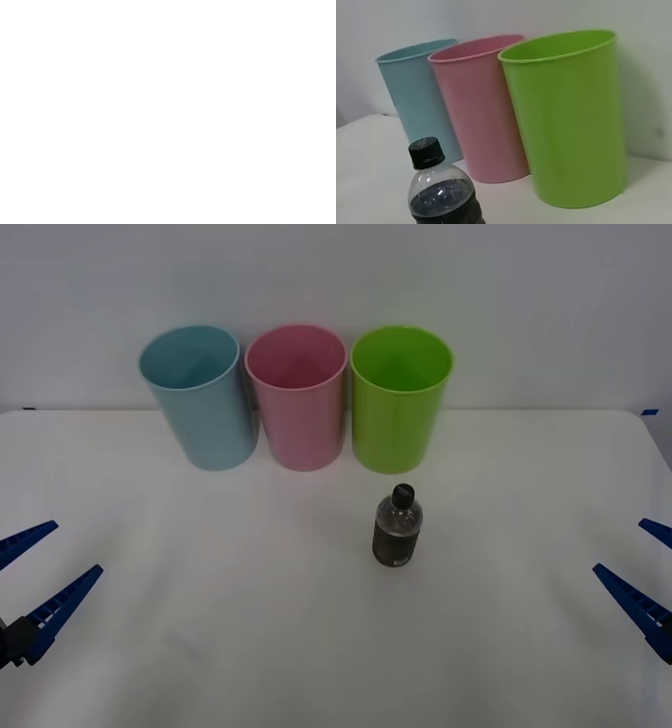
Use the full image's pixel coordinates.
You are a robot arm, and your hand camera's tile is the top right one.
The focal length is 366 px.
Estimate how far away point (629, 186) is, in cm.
54.8
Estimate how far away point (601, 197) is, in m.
0.516
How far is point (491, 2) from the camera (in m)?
0.665
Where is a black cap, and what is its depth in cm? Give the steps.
Position in the image: (426, 153)
Opposite edges: (411, 158), (441, 147)
Apparent span = √((441 - 411)² + (158 - 147)²) = 32 px
Real span ≈ 3.0 cm
Depth = focal length × real span / apparent span = 366 × 3.0 / 32 = 34.3 cm
